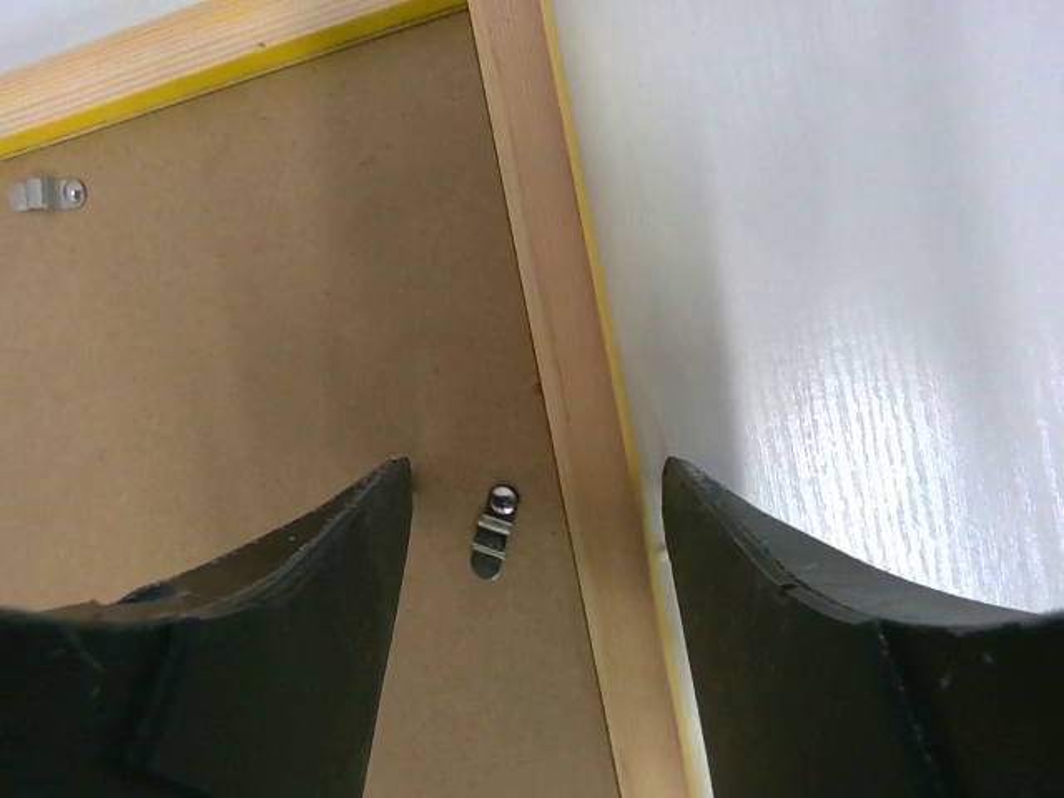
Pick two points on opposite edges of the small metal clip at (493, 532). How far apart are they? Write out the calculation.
True span ≈ 2.5 cm
Edge pixels: (482, 577), (505, 485)
Span in pixels = sqrt((505 - 482)^2 + (577 - 485)^2) = 95 px
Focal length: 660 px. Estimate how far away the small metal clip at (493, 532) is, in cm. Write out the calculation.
Distance = focal length * true span / span in pixels = 660 * 2.5 / 95 = 17.4 cm
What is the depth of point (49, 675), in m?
0.046
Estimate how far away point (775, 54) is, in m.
0.155
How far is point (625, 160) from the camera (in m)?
0.163
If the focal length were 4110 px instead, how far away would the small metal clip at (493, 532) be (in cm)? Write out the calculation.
Distance = focal length * true span / span in pixels = 4110 * 2.5 / 95 = 108.2 cm
